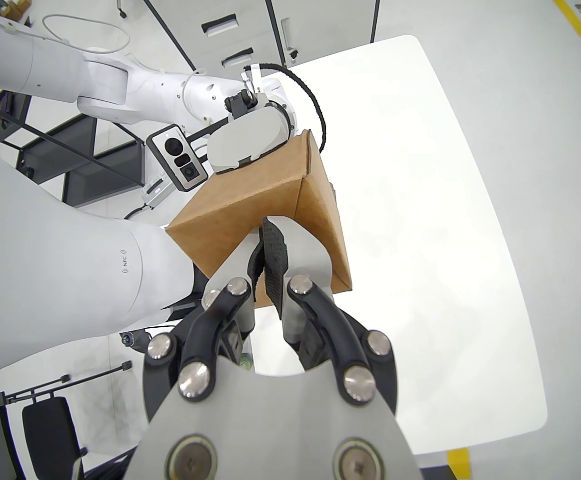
Is the separation between the spot at pixel x=84, y=216 and the camera under 60 centimeters? Reply YES or NO.
Answer:
YES
distance camera the spot at pixel x=169, y=154
Reply in plain English.
Answer:
About 22.1 centimeters.
Estimate the distance between the camera and the spot at pixel x=167, y=369. Reply in plain English.
Answer:
The camera is 6.3 centimeters from the spot at pixel x=167, y=369.
